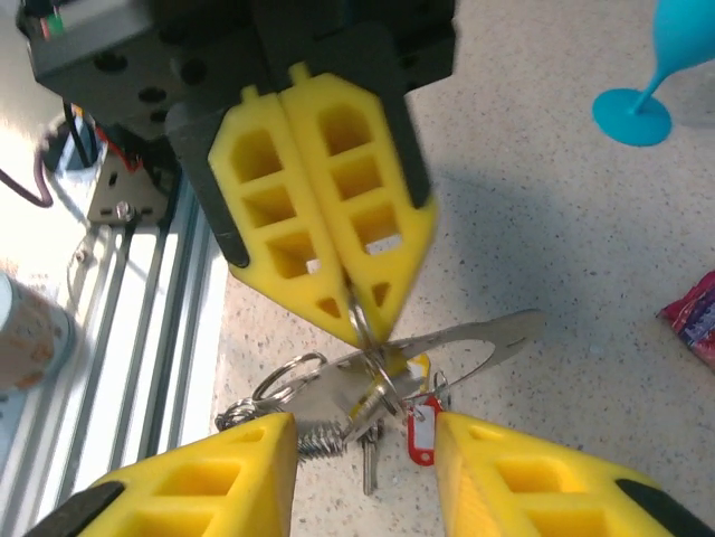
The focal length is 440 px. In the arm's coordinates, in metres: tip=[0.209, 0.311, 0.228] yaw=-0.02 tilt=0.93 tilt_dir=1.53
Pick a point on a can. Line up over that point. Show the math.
Can: at (36, 327)
Spot straight below the gripper: (359, 476)
Error right in the image ≈ -0.217 m
Error up in the image ≈ 0.090 m
Image right, in the arm's axes = (cos(yaw), sin(yaw)) = (cos(-0.02), sin(-0.02)) = (1.000, -0.020)
Image up, in the arm's axes = (-sin(yaw), cos(yaw)) = (0.020, 1.000)
Move = error right × image right + error up × image up = -0.217 × (1.000, -0.020) + 0.090 × (0.020, 1.000) = (-0.215, 0.094) m
Goal = tip + move = (0.209, 0.311) + (-0.215, 0.094) = (-0.006, 0.405) m
Distance to move = √((-0.215)² + 0.094²) = 0.235 m
Lined up already (within 0.02 m)? 0.235 ≥ 0.02, so no
